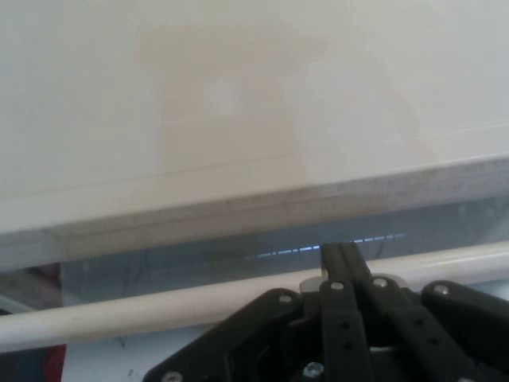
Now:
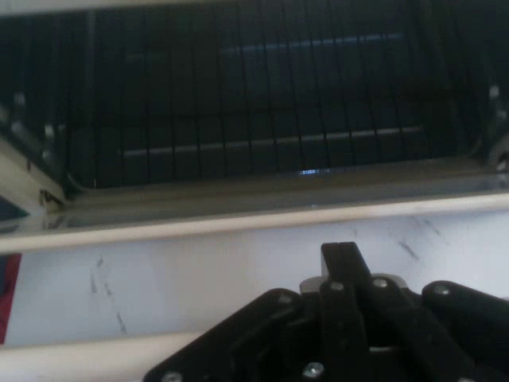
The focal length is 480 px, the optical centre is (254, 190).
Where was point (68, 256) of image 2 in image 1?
[103, 368]
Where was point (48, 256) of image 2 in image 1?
[86, 369]
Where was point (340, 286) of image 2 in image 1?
on the gripper
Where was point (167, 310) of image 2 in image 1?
out of view
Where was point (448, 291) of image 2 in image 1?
on the gripper
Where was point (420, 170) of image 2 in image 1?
hidden
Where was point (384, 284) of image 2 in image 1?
on the gripper
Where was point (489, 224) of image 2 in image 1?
hidden
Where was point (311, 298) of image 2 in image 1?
on the gripper
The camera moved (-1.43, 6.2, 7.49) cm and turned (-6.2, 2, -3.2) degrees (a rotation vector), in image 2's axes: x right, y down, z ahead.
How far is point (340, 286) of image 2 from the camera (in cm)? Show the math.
Match in image 1: it moves with the camera, so can't triangulate
Depth ≈ 13.4 cm
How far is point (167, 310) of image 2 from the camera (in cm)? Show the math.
Match in image 1: out of view, so can't triangulate
Depth ≈ 43.7 cm
